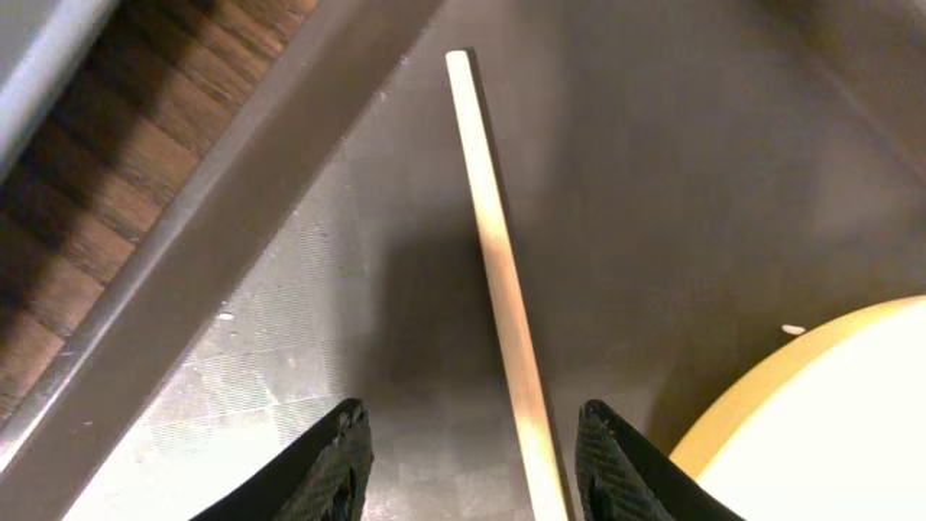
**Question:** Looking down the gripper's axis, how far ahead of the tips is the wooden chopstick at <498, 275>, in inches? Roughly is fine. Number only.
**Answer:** 1

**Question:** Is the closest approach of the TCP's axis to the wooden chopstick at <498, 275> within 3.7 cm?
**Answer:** yes

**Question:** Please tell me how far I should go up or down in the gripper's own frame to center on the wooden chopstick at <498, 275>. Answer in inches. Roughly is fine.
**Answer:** 1 up

